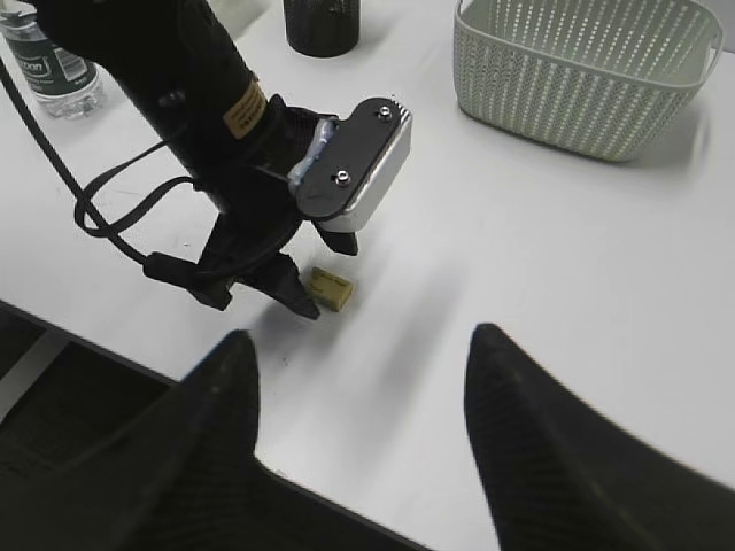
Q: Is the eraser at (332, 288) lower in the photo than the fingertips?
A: No.
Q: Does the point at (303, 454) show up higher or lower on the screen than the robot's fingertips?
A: Lower.
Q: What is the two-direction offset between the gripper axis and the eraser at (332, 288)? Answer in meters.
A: Left by 0.017 m, down by 0.106 m.
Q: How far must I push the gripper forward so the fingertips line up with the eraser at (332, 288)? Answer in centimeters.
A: 23.9 cm.
